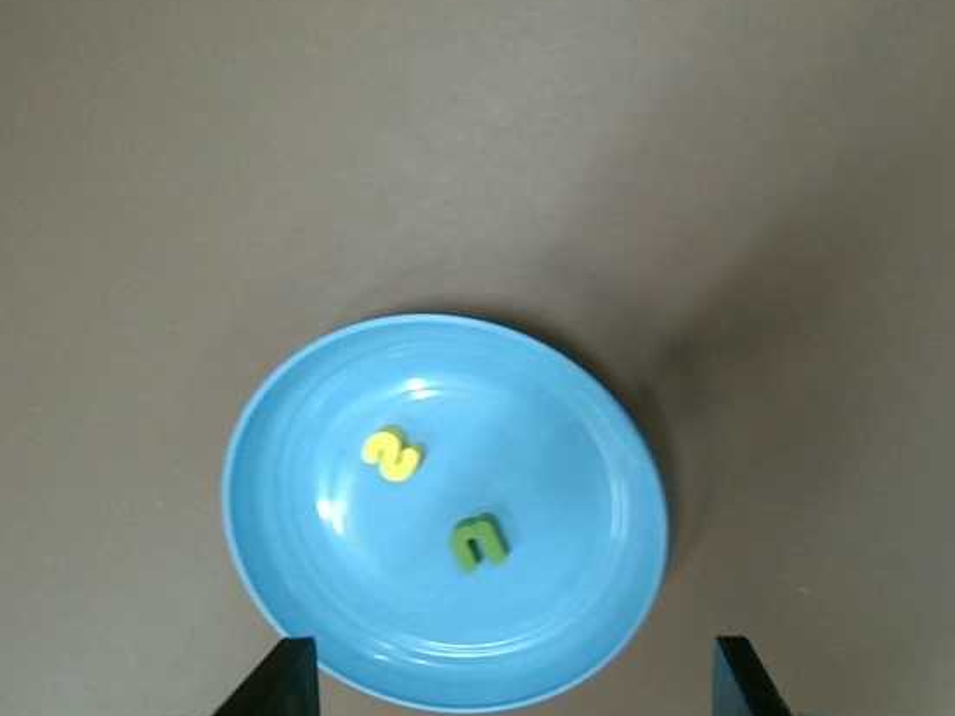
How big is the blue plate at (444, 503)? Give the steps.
Real size: about 19.6 cm
Edge pixels: (224, 514), (666, 514)
Size in pixels = 666 - 224 = 442 px
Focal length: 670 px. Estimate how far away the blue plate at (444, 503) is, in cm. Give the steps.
Distance from the camera = focal length * real size / size in pixels = 670 * 19.6 / 442 = 29.7 cm
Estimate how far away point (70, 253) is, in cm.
29.4
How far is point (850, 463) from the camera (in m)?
0.30
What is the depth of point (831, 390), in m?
0.29
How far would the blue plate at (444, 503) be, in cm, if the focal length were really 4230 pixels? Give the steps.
Distance from the camera = focal length * real size / size in pixels = 4230 * 19.6 / 442 = 187.6 cm
